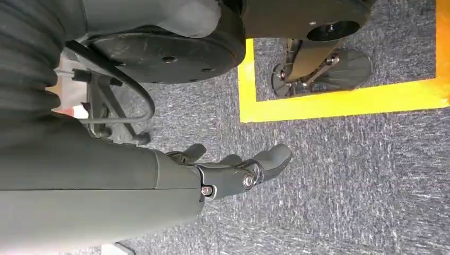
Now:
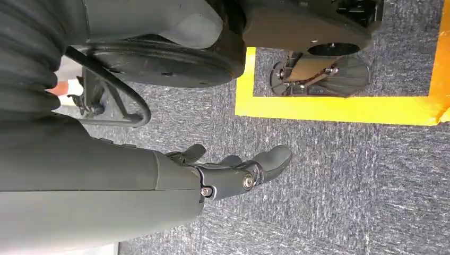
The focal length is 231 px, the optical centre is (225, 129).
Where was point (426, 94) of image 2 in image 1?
[433, 76]
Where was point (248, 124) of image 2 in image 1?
[255, 130]
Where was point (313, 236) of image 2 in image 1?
[337, 238]
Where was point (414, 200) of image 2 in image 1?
[439, 187]
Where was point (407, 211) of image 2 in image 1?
[434, 200]
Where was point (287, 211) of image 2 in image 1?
[305, 215]
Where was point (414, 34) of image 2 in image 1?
[411, 19]
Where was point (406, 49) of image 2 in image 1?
[405, 34]
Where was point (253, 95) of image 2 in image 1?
[257, 100]
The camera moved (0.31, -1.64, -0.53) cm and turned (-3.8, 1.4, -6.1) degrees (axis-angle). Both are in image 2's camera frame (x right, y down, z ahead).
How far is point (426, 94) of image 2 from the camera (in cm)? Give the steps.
Same point in image 1: (433, 76)
Lens distortion: small
Without the rotation = (433, 76) rotated by (3.8, -1.4, 6.1) degrees = (431, 83)
Disparity in y = 83 − 94 = -11 px
Pixels from centre = 83 − 129 = -46 px
Depth = (focal length × move down − pixels from centre × move ahead) / disparity = (231 × (-1.64) − (-46) × (-0.53)) / (-11) = (-378.84 − 24.38) / (-11) = -403.22 / (-11) = 36.7 cm
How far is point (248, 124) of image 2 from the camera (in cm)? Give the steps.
Same point in image 1: (255, 130)
Lens distortion: small
Without the rotation = (255, 130) rotated by (3.8, -1.4, 6.1) degrees = (250, 118)
Disparity in y = 118 − 124 = -6 px, too small to triangulate
Estimated depth ≈ 56.6 cm
